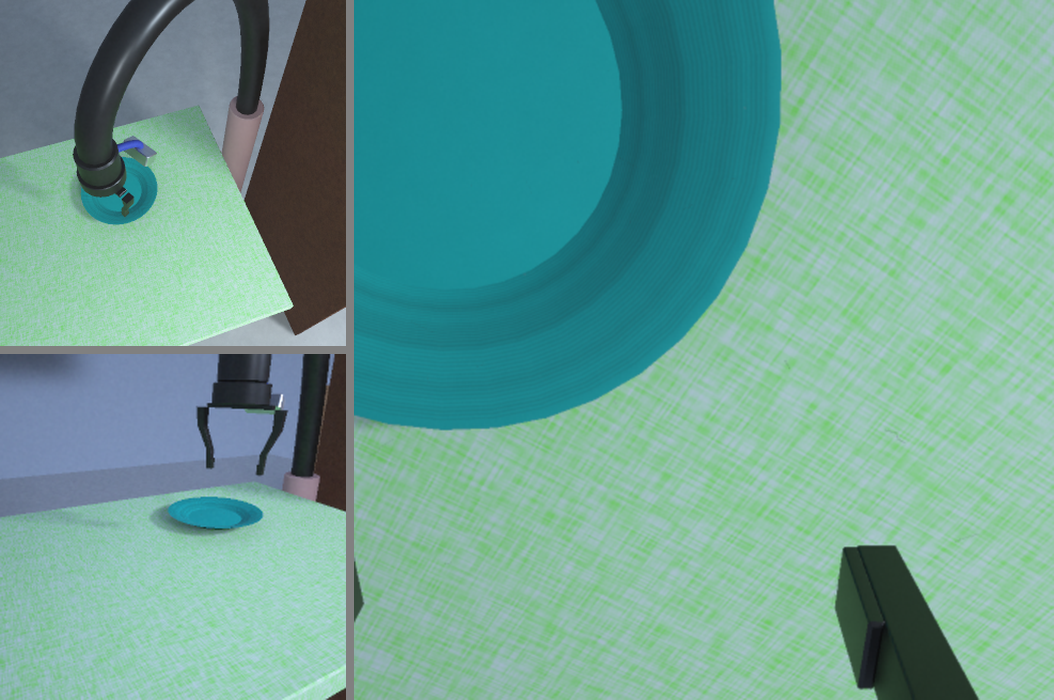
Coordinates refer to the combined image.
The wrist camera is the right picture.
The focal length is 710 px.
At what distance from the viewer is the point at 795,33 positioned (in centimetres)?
17.6

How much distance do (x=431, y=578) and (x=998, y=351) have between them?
201 mm

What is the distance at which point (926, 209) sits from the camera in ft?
0.643

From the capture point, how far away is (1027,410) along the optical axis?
0.224m

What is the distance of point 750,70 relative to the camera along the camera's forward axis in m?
0.165

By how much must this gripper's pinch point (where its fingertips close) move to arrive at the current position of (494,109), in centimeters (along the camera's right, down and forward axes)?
(-3.7, -9.5, 6.9)

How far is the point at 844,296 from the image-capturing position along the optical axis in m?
0.206

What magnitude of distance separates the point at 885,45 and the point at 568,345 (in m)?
0.111

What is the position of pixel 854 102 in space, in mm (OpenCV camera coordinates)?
(38, -63, 184)

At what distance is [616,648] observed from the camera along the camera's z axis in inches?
10.28

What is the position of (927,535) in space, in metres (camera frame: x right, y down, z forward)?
(0.075, 0.062, 0.243)

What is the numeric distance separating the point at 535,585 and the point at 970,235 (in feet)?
0.594

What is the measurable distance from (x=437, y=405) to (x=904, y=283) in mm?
137

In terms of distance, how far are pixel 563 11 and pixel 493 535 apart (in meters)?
0.164

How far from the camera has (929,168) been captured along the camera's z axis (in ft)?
0.628

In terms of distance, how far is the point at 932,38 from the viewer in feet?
0.584

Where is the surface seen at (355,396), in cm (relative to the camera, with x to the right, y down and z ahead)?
(-9.8, 1.3, 19.6)

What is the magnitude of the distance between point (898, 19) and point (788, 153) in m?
0.040

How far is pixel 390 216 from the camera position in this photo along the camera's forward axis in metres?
0.187
